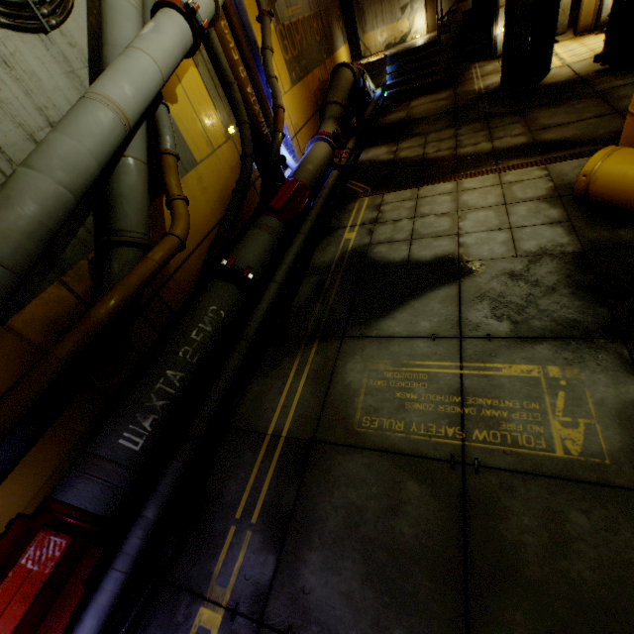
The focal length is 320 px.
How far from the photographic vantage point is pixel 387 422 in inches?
133

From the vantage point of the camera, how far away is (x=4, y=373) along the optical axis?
3422 millimetres

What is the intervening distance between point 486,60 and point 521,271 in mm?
13000

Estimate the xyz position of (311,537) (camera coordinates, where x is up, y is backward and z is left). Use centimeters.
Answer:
(-197, -284, 5)

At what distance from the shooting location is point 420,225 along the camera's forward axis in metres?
5.79

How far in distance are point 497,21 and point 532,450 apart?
15.2m

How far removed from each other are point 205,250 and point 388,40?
15.1 meters

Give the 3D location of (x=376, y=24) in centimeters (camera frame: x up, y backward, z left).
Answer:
(1312, -1420, -269)

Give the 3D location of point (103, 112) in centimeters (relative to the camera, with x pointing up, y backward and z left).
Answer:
(209, -325, 219)

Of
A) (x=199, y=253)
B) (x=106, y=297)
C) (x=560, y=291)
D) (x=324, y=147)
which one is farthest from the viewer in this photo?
(x=324, y=147)

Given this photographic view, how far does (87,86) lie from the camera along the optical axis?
4258 millimetres

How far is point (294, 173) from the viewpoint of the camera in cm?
760

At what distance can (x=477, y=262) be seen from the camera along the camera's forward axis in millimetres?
4648

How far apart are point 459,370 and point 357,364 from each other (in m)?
1.19

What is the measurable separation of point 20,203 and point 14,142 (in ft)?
5.37

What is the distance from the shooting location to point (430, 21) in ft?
44.8

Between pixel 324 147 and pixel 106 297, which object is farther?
pixel 324 147

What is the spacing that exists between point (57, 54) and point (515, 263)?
21.3 feet

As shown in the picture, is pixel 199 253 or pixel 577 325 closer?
pixel 577 325

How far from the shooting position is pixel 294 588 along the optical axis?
8.59 feet

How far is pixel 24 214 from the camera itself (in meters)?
2.63

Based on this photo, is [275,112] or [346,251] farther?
[275,112]

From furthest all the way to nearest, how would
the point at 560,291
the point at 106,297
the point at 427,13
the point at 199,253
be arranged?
the point at 427,13, the point at 199,253, the point at 560,291, the point at 106,297
